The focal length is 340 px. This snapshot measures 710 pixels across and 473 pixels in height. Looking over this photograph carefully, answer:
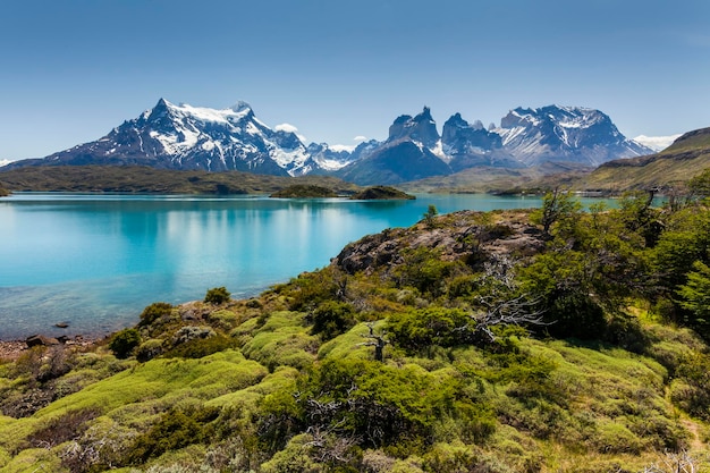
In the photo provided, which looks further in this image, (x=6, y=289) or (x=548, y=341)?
(x=6, y=289)

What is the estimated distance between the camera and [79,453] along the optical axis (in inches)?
454

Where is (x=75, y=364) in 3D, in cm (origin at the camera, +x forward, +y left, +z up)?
(2289, 1881, -862)

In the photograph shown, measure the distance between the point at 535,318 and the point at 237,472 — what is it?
1832cm

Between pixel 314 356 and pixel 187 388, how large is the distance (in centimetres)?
694

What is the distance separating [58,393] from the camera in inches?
754

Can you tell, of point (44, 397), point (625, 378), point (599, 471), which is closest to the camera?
point (599, 471)

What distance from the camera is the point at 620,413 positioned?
12.8 meters

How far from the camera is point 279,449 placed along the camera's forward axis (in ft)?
37.8

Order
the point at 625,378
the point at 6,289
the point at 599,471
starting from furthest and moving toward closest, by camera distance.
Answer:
1. the point at 6,289
2. the point at 625,378
3. the point at 599,471

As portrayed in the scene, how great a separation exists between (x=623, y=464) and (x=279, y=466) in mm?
10346

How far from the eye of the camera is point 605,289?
22.6m

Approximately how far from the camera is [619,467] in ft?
33.0

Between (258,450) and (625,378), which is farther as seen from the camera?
(625,378)

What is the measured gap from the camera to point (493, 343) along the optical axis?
59.6ft

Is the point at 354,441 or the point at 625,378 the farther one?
the point at 625,378

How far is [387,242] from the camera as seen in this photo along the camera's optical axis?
5516 cm

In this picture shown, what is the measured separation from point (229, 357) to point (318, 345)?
548cm

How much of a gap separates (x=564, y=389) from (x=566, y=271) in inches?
366

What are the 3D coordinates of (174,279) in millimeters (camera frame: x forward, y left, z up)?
(57688, 30670, -7307)

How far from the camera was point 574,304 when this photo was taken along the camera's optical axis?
20.1 meters

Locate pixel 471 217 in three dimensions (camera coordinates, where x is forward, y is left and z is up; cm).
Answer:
(6812, -2328, 386)

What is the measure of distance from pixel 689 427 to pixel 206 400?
1939 centimetres
